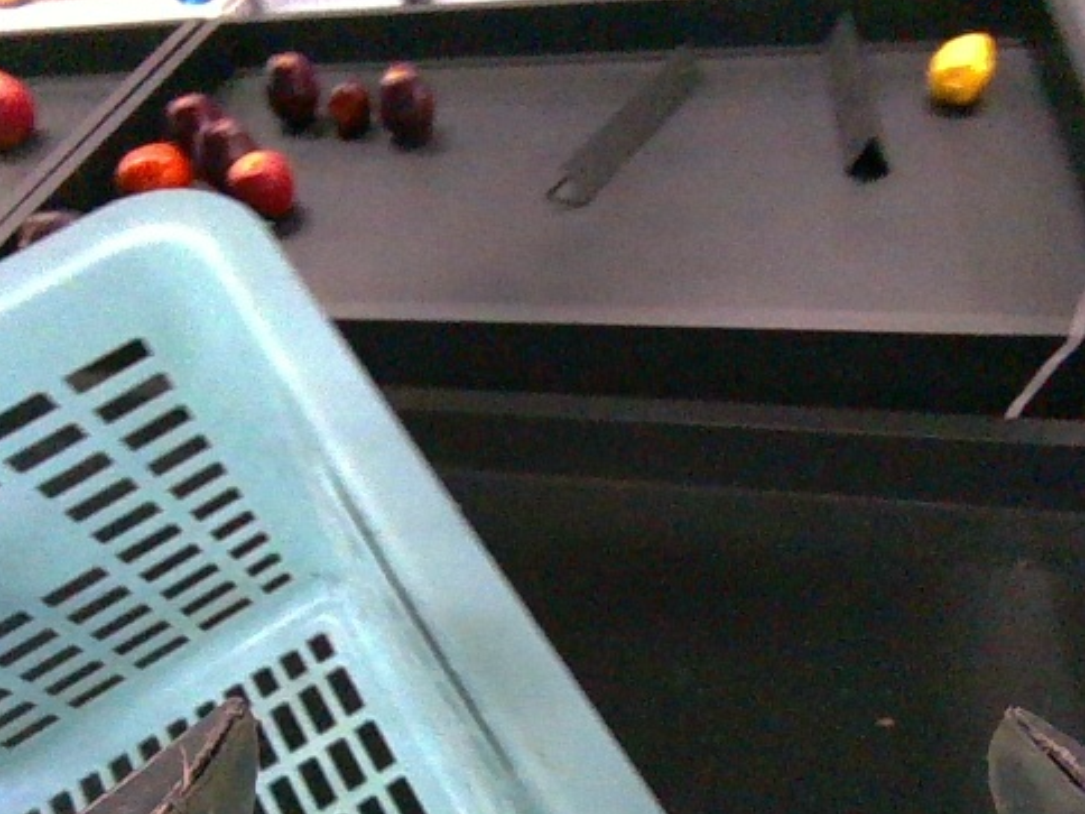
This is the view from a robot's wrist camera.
1. Can you estimate how wide the yellow fruit actually is? Answer in a sentence.
The yellow fruit is approximately 0.072 metres in width.
2. Estimate how far from the lens the yellow fruit is. Answer in a sentence.
The picture puts the yellow fruit at a depth of 1.022 metres.
